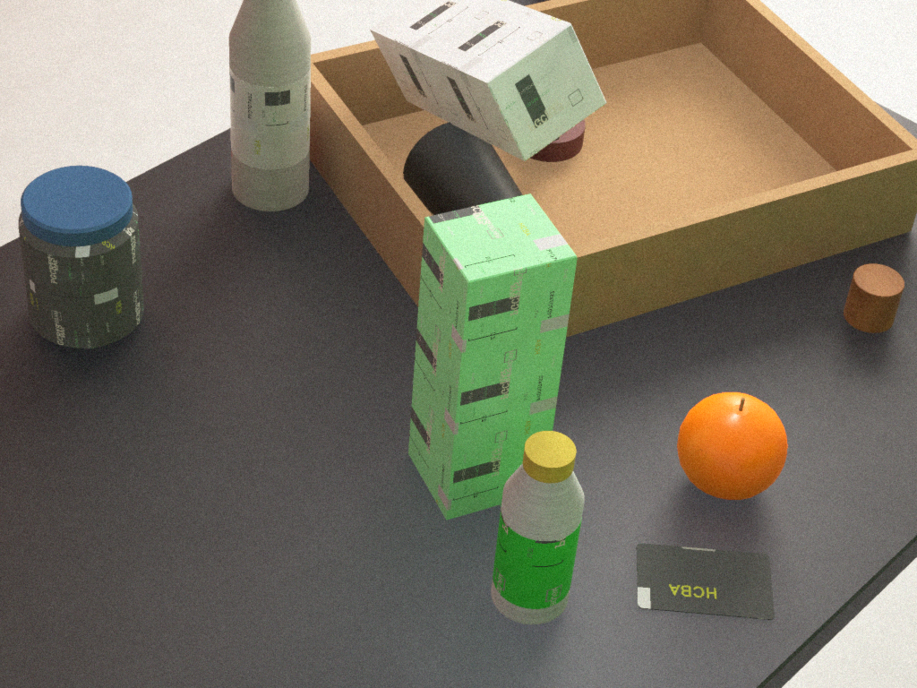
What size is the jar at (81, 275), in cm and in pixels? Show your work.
True size ≈ 12.6 cm
Endpoints: (74, 165), (86, 348)
Size in pixels = √((86 − 74)² + (348 − 165)²) = 183 px
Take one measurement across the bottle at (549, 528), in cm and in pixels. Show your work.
True size ≈ 4.8 cm
Endpoints: (498, 521), (578, 533)
Size in pixels = √((578 − 498)² + (533 − 521)²) = 81 px
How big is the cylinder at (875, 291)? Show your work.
True size ≈ 5.0 cm
Endpoints: (864, 330), (883, 265)
Size in pixels = √((883 − 864)² + (330 − 265)²) = 68 px
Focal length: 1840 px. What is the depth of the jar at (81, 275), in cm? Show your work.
Depth = focal length × true size ÷ size in pixels = 1840 × 12.6 ÷ 183 = 126.7 cm
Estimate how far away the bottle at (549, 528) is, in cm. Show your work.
Depth = focal length × true size ÷ size in pixels = 1840 × 4.8 ÷ 81 = 109.0 cm
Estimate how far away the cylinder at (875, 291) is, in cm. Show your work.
Depth = focal length × true size ÷ size in pixels = 1840 × 5.0 ÷ 68 = 135.3 cm
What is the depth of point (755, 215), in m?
1.345
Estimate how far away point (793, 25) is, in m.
2.907
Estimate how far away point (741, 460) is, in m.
1.177
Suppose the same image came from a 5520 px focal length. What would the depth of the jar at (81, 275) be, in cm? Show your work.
Depth = focal length × true size ÷ size in pixels = 5520 × 12.6 ÷ 183 = 380.1 cm
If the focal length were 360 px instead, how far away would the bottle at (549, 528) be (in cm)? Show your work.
Depth = focal length × true size ÷ size in pixels = 360 × 4.8 ÷ 81 = 21.3 cm
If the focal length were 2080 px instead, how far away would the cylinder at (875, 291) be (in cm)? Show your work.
Depth = focal length × true size ÷ size in pixels = 2080 × 5.0 ÷ 68 = 152.9 cm
